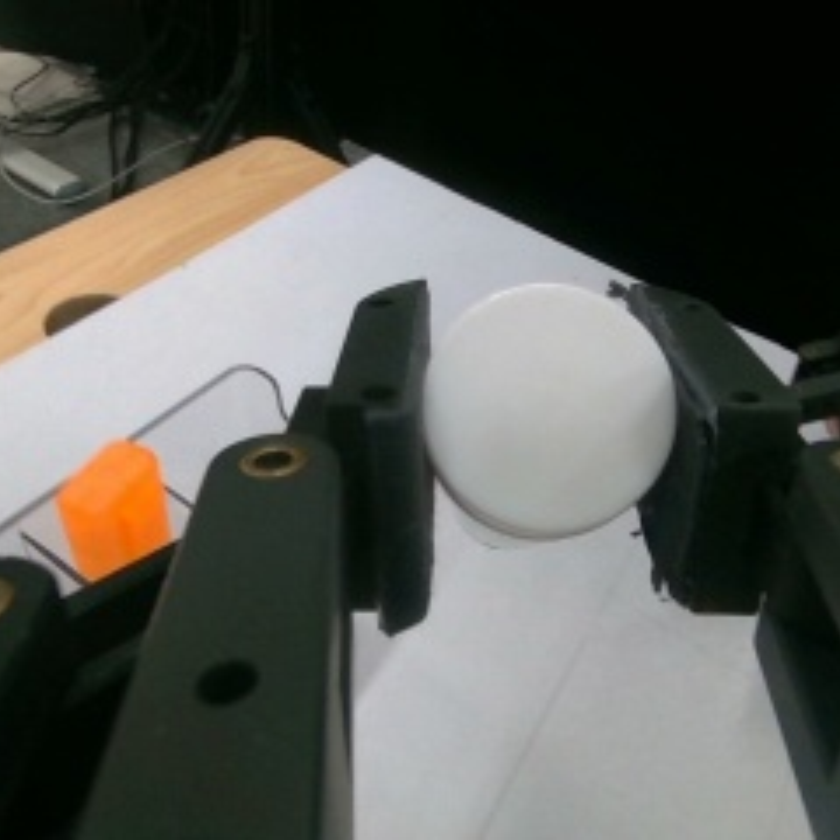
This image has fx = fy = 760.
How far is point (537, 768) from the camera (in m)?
0.278
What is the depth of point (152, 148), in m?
1.710
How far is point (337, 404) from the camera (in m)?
0.084
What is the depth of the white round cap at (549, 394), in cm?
9.7
